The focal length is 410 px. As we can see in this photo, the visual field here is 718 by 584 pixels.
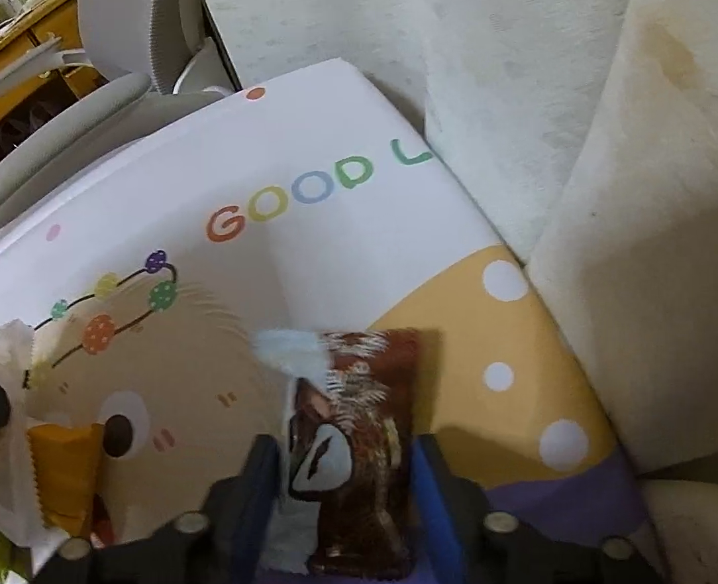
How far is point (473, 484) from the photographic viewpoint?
88 mm

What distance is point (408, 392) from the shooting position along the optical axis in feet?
0.397

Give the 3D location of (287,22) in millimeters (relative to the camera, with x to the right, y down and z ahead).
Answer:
(-47, -188, 232)

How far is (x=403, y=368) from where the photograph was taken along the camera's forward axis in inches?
4.88

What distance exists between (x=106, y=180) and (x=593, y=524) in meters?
0.300

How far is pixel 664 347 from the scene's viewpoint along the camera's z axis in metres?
0.078

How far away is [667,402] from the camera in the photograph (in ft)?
0.271

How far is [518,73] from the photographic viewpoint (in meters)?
0.096

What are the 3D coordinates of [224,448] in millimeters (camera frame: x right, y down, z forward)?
(-48, 55, 130)

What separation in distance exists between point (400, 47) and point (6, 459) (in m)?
0.266

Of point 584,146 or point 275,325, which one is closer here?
point 584,146

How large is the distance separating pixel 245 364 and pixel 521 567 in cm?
11.6

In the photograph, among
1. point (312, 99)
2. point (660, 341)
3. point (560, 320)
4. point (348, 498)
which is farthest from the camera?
point (312, 99)

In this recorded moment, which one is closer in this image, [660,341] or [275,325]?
[660,341]

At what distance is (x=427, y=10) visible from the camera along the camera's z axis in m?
0.126

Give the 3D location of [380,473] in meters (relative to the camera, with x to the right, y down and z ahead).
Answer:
(0.007, 0.052, 0.108)

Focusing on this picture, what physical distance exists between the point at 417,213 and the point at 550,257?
2.39 inches

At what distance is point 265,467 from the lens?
0.096 metres

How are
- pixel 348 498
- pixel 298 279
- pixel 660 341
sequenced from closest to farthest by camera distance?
pixel 660 341
pixel 348 498
pixel 298 279

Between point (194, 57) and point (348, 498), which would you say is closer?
point (348, 498)

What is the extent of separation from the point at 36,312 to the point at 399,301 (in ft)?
0.641

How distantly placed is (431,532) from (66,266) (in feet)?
0.723

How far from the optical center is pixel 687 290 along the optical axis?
0.207ft
